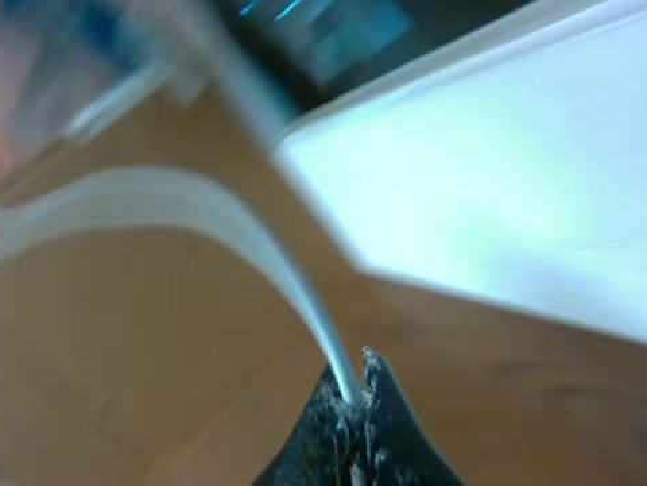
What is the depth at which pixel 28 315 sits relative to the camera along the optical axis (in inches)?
32.10

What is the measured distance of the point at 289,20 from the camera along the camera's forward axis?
68.1cm

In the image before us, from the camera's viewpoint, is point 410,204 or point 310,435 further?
point 410,204

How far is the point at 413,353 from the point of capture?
701mm

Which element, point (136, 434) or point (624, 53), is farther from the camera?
point (136, 434)

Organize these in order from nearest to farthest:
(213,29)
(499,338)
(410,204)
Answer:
1. (499,338)
2. (410,204)
3. (213,29)

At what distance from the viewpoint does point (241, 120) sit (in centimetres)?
92.8

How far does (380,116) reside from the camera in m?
0.57

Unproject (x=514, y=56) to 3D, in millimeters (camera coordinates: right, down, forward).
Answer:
(163, -159, 362)

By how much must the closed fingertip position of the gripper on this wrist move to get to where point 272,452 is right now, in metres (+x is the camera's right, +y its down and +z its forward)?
(-0.086, 0.310, 0.628)

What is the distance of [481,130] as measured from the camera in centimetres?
44.4

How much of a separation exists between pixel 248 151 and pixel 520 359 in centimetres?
66.3

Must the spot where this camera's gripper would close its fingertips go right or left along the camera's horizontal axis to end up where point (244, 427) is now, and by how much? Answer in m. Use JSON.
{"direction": "left", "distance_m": 0.152}

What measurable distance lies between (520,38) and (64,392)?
3.072ft

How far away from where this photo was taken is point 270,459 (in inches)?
27.96

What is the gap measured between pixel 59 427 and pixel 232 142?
0.65 meters

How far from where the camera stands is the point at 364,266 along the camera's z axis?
1.05m

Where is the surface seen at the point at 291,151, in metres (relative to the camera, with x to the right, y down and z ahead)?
(-0.064, -0.190, 0.917)

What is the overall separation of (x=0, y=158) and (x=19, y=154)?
28 millimetres

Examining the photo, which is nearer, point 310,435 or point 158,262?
point 310,435

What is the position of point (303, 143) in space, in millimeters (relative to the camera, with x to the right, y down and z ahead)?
(-36, -187, 830)

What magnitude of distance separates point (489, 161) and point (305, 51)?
1.263 feet

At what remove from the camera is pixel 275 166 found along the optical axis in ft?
3.16

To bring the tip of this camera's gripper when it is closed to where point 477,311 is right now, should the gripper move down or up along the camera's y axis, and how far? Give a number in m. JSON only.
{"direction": "down", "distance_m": 0.074}

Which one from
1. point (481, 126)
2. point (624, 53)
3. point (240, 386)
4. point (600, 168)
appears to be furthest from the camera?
point (240, 386)

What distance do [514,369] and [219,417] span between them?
0.62 metres

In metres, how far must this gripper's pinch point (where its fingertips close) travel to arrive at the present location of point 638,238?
0.40
